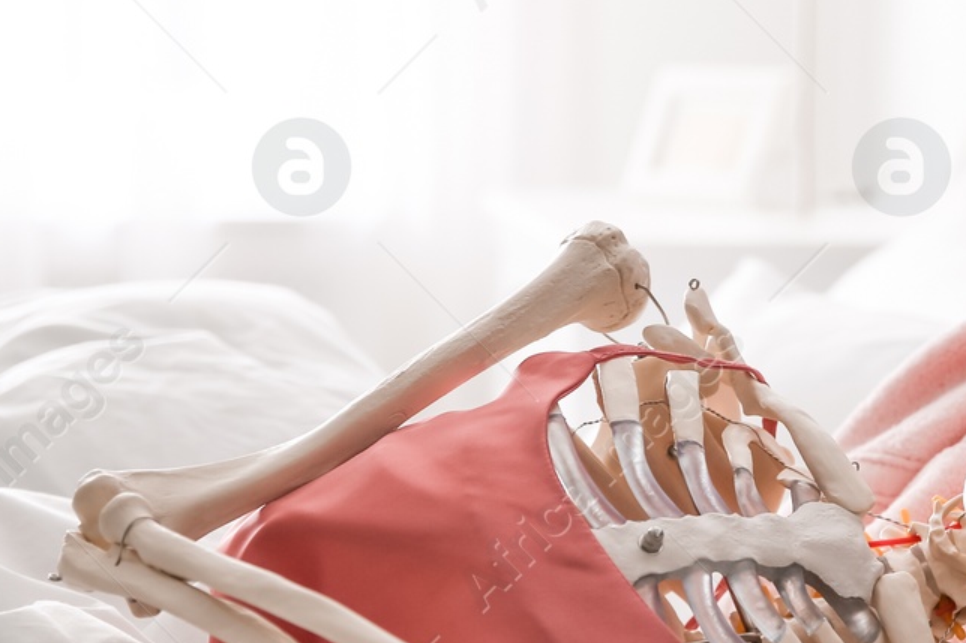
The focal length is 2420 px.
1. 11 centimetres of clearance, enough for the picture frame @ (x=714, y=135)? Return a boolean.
false
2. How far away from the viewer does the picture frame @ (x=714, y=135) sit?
2.663 metres
